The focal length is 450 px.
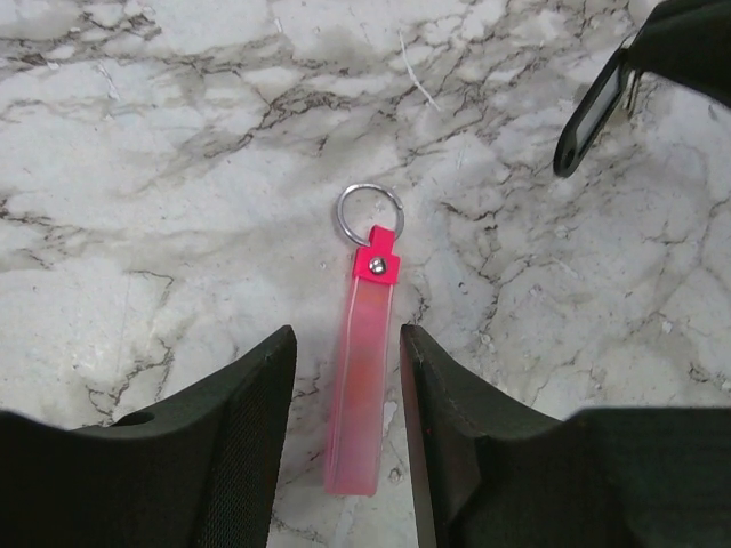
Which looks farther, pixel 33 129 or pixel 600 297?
pixel 600 297

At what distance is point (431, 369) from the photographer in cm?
10.1

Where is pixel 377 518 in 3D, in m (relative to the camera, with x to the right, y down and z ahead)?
(0.003, 0.093, 0.174)

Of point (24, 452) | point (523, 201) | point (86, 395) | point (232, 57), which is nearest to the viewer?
point (24, 452)

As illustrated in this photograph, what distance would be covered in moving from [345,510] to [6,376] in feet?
0.423

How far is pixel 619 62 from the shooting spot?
0.470 ft

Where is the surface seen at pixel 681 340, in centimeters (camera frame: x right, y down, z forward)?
(15.7, 3.1, 22.4)

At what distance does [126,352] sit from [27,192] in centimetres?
6.8

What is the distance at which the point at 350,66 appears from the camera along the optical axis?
0.200 meters

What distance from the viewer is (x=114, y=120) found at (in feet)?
0.563

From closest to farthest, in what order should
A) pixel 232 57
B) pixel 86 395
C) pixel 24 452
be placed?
1. pixel 24 452
2. pixel 86 395
3. pixel 232 57

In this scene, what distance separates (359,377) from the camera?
177mm

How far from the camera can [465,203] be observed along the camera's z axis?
204 mm

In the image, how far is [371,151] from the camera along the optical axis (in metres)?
0.197

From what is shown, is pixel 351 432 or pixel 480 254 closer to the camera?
pixel 351 432

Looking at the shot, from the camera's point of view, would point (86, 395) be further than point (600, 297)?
No

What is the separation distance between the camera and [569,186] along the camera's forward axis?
0.220 meters

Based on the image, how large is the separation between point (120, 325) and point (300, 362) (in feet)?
0.220

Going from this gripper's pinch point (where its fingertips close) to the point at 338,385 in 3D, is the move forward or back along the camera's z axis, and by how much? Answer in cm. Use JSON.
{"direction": "forward", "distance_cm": 2.7}

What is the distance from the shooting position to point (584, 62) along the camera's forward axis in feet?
0.772

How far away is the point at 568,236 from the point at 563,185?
2.6 cm

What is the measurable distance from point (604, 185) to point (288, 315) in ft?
0.562

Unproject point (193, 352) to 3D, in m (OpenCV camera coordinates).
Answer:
(-0.066, 0.027, 0.166)

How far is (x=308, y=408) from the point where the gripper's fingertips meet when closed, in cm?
4.3

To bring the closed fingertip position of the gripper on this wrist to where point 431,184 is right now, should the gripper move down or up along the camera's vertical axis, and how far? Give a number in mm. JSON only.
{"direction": "up", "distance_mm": 62}

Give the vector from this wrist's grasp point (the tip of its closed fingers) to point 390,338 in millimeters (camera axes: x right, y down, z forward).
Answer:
(16, 6, 37)
